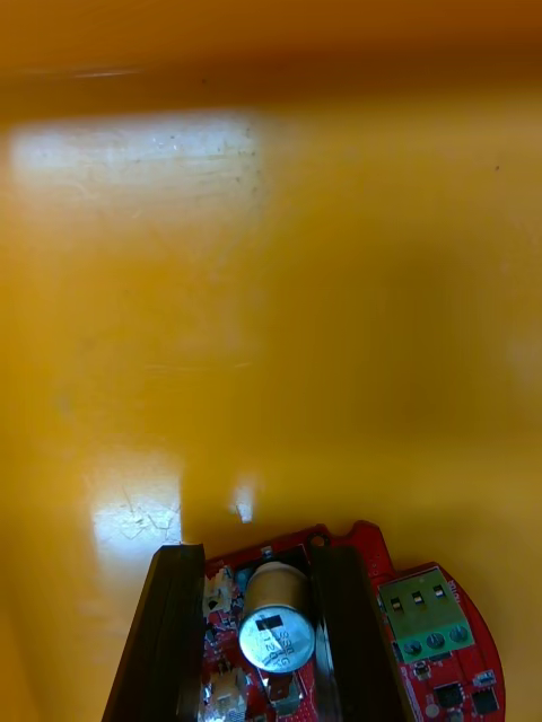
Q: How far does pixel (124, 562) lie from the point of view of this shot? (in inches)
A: 4.5
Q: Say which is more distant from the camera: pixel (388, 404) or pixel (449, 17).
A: pixel (388, 404)
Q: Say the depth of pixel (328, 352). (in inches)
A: 3.7
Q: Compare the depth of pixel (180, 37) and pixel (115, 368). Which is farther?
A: pixel (115, 368)
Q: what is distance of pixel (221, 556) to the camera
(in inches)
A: 4.4
